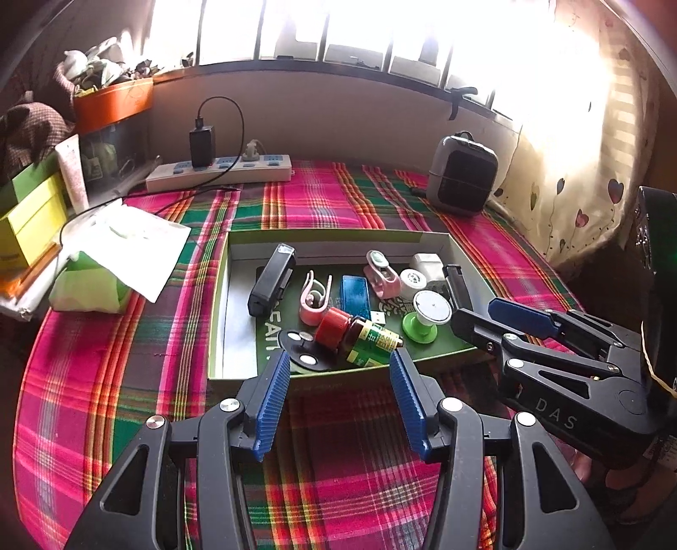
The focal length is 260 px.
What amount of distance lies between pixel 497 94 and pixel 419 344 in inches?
26.47

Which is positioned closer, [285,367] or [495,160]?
[285,367]

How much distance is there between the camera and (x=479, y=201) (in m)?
0.40

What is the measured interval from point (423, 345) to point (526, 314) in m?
0.09

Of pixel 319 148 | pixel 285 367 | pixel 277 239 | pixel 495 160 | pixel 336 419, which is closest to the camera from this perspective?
pixel 285 367

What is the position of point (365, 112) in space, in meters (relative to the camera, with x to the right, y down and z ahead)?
(0.061, -0.381, 0.475)

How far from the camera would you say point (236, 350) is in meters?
0.18

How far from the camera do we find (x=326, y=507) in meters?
0.12

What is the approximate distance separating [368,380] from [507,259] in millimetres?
328

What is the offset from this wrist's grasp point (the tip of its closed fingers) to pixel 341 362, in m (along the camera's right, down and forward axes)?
(0.003, 0.016, 0.042)

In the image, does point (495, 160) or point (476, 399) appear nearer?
point (476, 399)

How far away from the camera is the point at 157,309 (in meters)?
0.19

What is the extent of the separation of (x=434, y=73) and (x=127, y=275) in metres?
0.68

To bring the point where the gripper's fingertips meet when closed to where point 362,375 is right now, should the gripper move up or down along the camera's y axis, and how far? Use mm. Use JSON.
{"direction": "down", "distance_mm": 19}

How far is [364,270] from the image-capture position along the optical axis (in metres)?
0.26

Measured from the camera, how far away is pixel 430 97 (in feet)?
1.47

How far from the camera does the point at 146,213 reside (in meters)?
0.23

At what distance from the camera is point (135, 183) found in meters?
0.37

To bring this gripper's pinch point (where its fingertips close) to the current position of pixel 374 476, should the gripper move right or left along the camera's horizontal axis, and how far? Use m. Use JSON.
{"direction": "right", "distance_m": 0.024}

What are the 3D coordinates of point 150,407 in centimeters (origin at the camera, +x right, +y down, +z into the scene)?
(-13.2, 8.5, 13.4)

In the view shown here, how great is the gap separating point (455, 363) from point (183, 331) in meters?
0.22

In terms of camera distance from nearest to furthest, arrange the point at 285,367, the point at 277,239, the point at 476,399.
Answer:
the point at 285,367
the point at 476,399
the point at 277,239

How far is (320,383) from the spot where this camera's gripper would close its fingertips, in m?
0.03

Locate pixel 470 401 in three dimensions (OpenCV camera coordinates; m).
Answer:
(0.108, 0.093, 0.178)

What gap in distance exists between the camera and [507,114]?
47.0 cm

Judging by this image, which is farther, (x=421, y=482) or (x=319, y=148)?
(x=319, y=148)

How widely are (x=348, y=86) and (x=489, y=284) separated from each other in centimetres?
47.6
